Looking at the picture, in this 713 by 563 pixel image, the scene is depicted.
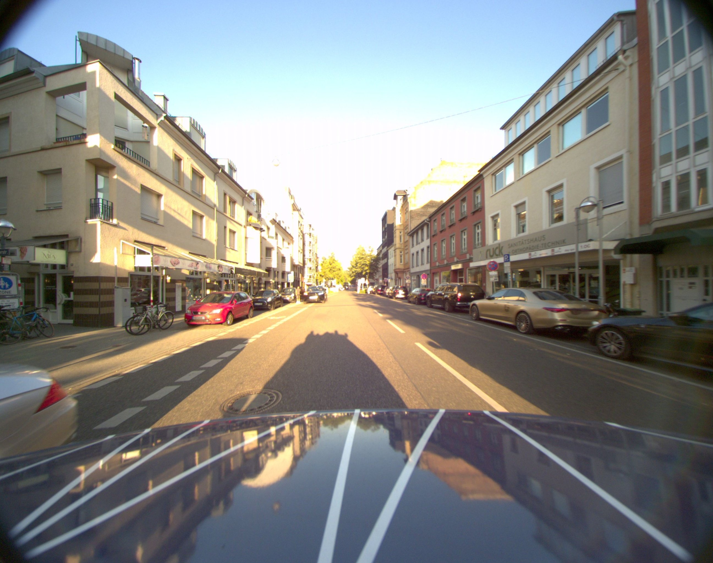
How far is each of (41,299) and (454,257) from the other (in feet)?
86.4

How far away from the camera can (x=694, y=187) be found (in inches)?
277

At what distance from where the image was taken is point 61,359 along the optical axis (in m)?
6.31

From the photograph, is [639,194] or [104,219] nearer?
[639,194]

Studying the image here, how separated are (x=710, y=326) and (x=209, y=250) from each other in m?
21.6

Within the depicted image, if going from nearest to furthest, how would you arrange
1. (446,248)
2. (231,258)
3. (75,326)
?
1. (75,326)
2. (231,258)
3. (446,248)

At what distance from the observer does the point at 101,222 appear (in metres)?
10.3

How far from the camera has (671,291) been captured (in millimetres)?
7916

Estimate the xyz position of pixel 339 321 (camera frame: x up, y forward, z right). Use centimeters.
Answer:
(-169, 1130, -86)

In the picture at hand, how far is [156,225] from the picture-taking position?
13.0 meters

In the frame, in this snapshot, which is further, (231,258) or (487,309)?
(231,258)

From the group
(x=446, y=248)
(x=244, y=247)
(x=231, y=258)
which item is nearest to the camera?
(x=231, y=258)

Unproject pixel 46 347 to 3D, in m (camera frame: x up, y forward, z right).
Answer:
(-1.84, 7.25, -9.02)

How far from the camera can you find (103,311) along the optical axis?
9992 millimetres

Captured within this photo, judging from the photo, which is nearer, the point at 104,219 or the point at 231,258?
the point at 104,219

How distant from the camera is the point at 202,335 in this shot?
913cm

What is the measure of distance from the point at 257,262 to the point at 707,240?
88.2ft

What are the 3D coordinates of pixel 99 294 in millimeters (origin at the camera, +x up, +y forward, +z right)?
(-413, 9850, -10175)

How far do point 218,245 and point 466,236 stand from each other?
798 inches

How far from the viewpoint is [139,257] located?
11418 millimetres

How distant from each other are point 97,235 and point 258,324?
7.00m

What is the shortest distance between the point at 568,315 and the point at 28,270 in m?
20.2

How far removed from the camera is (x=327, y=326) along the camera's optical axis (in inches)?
398
